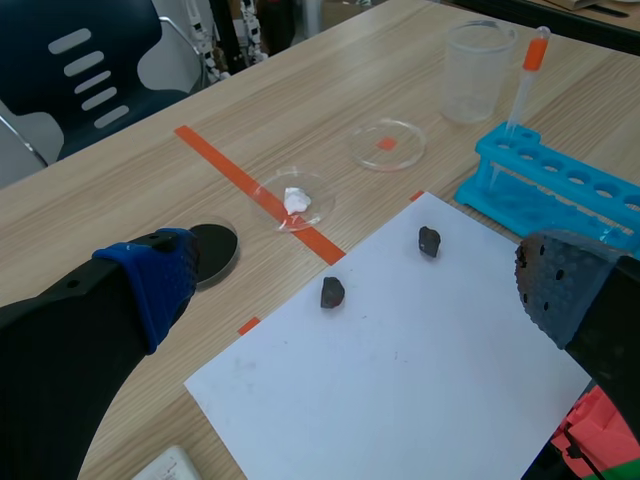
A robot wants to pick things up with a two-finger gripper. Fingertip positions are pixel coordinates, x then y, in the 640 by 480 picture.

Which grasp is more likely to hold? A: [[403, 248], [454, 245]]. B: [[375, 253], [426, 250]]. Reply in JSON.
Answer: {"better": "A", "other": "finger_hits_object"}

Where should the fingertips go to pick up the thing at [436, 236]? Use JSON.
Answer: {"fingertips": [[407, 247], [449, 246]]}

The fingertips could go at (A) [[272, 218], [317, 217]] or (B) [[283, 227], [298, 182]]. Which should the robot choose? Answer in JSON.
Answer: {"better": "B", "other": "slips"}

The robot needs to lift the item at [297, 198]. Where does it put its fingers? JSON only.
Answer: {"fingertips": [[276, 203], [319, 204]]}

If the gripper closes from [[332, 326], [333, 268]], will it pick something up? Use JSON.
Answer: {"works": true}

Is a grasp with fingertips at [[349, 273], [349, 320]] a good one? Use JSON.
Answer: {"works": false, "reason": "slips"}

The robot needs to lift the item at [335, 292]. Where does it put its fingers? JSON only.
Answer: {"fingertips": [[311, 294], [356, 297]]}

